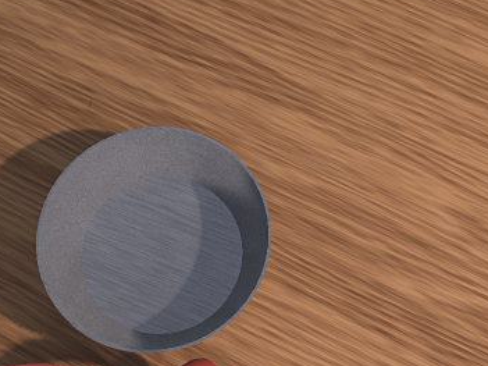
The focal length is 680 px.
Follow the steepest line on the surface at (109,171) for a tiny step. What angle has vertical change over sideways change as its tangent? 68°
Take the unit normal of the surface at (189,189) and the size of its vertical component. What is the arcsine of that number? 89°
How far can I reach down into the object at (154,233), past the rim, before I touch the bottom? 29 millimetres
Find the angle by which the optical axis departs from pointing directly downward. 21°
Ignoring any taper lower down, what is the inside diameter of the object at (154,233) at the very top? 90 millimetres
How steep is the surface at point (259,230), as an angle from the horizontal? 73°
